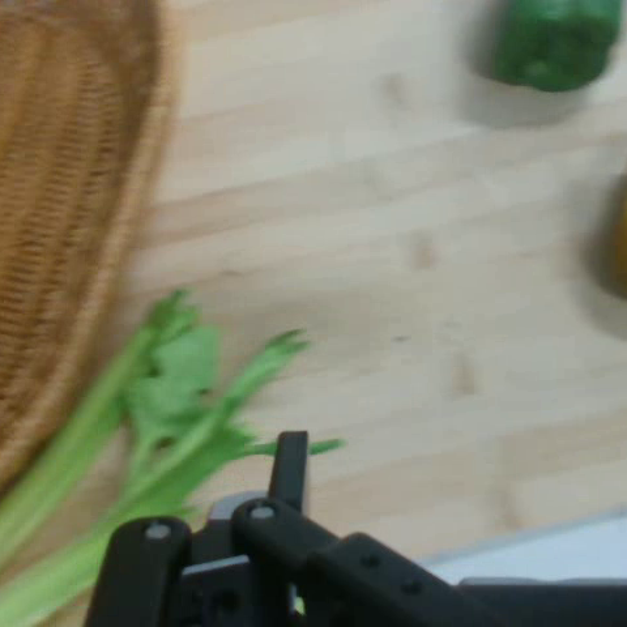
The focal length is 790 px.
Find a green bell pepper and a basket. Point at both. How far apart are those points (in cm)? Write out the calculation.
Green bell pepper: at (558, 39), depth ≈ 40.5 cm
Basket: at (35, 260), depth ≈ 41.9 cm
Difference across the image ≈ 29.3 cm
Depth difference = 41.9 - 40.5 = 1.4 cm
Straight-line distance = sqrt(difference across the image^2 + depth difference^2) = sqrt(29.3^2 + 1.4^2) = 29.3 cm
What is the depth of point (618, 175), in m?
0.439
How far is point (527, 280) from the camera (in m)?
0.422
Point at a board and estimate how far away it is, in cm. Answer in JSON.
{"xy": [453, 260], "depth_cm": 42.5}
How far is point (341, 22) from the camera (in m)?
0.465
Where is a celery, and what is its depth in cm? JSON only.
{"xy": [166, 418], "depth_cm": 39.2}
